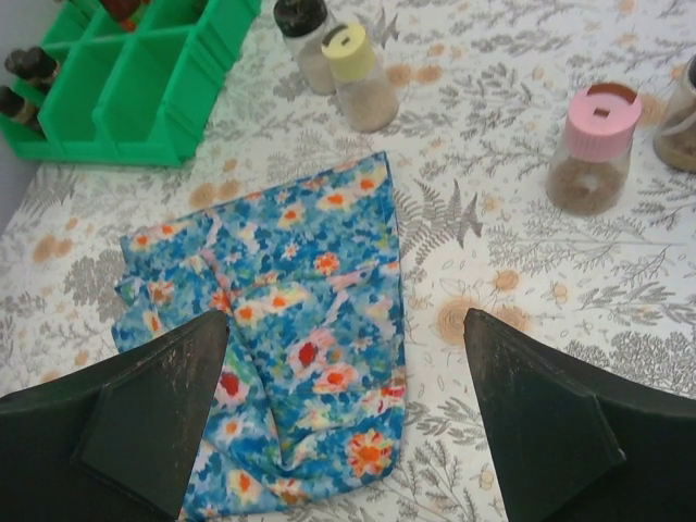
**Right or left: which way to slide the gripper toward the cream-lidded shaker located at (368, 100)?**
right

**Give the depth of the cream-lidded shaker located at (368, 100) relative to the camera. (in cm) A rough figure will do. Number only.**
46

